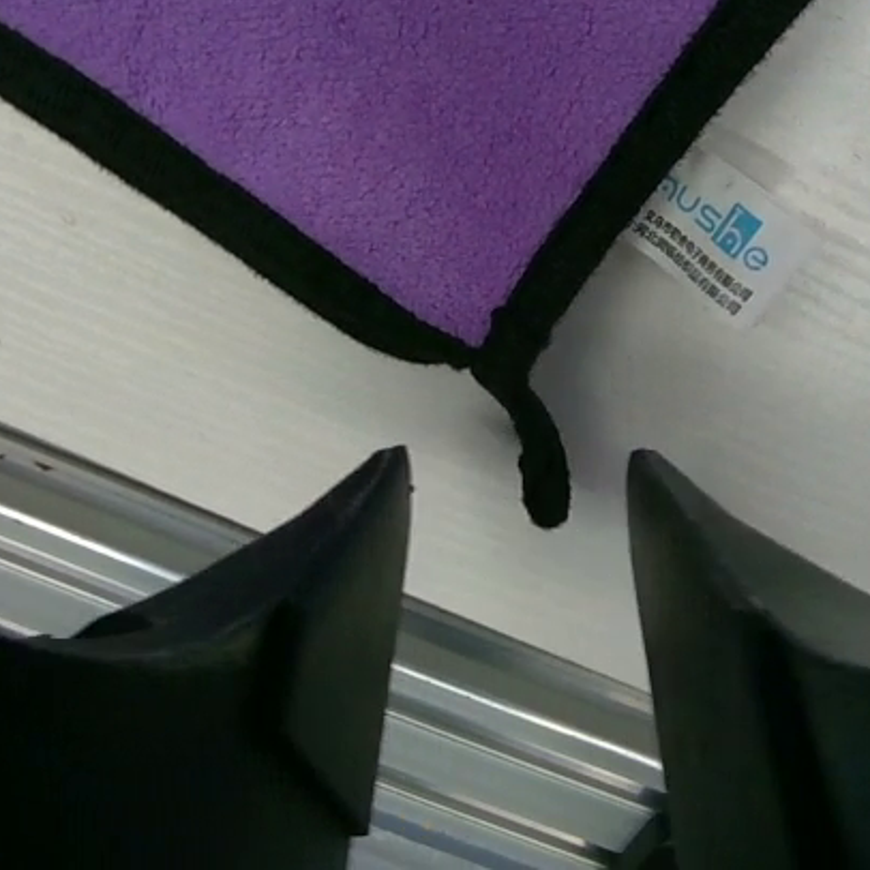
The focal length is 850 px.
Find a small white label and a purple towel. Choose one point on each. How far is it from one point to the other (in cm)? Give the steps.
Small white label: pixel (710, 226), depth: about 14.6 cm
Purple towel: pixel (410, 71), depth: about 13.5 cm
Difference across the image: about 5.5 cm
Depth difference = 14.6 - 13.5 = 1.1 cm
Total distance = sqrt(difference across the image^2 + depth difference^2) = sqrt(5.5^2 + 1.1^2) = 5.6 cm
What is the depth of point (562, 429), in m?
0.170
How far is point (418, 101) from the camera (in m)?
0.136
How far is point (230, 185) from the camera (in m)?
0.149
